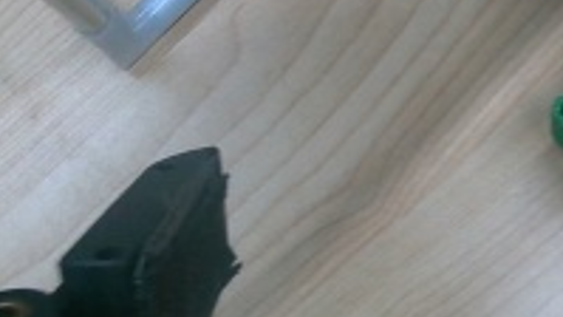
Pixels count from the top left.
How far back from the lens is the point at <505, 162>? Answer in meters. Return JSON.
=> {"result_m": 0.185}
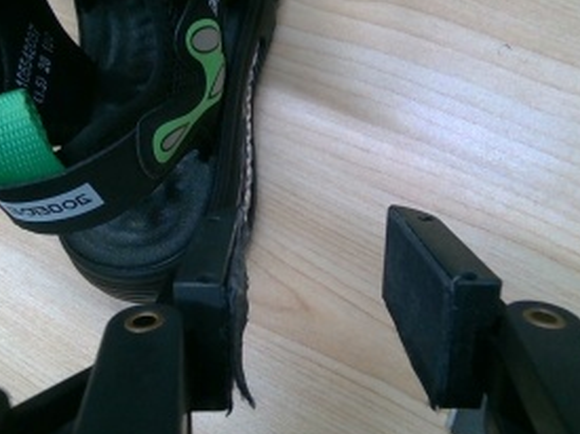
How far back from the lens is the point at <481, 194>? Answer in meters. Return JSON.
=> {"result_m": 0.175}
